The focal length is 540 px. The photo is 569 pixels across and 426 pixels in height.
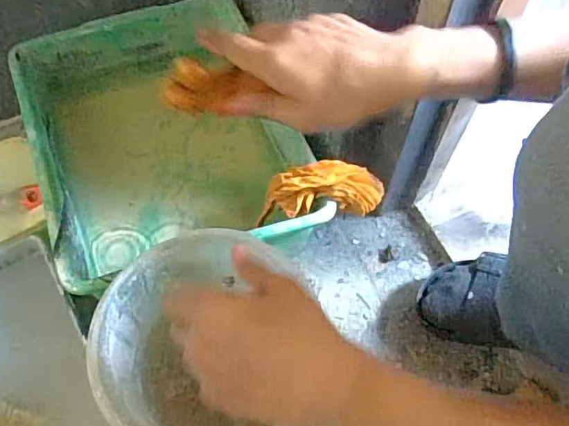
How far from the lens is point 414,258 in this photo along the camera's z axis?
715 millimetres

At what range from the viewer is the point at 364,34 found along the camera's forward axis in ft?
1.331

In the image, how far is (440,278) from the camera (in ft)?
2.117

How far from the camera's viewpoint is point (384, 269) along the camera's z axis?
710 mm

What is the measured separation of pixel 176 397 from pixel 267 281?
0.289 metres

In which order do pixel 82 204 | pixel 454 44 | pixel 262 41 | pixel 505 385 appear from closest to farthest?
pixel 454 44
pixel 262 41
pixel 505 385
pixel 82 204

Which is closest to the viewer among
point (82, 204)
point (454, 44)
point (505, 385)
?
point (454, 44)

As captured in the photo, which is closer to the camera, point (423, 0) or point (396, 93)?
point (396, 93)

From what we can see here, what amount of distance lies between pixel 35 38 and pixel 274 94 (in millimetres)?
453

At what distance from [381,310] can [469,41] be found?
1.280 feet

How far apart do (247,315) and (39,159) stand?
17.21 inches

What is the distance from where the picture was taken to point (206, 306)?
0.327 meters

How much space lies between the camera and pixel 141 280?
1.716 ft

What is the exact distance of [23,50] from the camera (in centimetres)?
71.9

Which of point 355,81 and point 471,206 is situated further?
point 471,206

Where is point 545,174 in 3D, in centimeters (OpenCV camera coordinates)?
(12.3, -1.8, 25.7)

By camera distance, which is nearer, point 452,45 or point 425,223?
point 452,45

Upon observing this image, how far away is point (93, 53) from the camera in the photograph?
76.7cm

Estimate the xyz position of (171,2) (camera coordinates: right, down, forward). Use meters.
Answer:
(-0.157, -0.289, 0.766)

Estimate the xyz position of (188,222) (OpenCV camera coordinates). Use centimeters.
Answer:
(-12.7, 1.4, 70.7)

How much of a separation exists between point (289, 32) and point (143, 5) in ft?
1.407

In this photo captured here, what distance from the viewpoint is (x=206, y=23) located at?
2.567ft

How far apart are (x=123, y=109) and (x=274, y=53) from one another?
0.440 m
